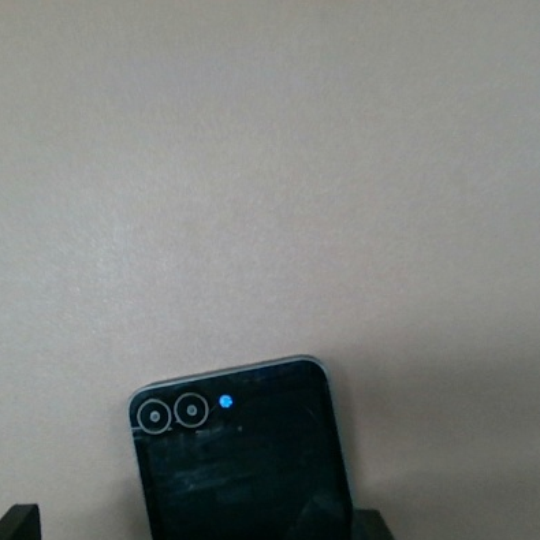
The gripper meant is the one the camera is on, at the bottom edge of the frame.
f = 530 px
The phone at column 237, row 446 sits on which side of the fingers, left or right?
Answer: Right
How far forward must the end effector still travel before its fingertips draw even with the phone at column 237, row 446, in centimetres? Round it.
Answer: Approx. 3 centimetres
